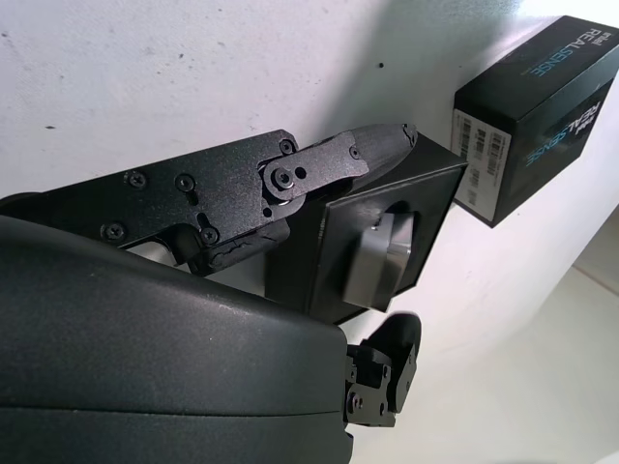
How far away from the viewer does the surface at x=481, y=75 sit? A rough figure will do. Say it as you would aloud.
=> twenty centimetres
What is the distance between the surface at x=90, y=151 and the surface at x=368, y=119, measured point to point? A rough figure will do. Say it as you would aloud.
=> eleven centimetres
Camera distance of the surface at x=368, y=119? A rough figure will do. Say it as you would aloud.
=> eighteen centimetres
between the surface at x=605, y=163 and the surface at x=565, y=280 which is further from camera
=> the surface at x=565, y=280
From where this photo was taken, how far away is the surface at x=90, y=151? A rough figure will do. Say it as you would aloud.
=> twelve centimetres
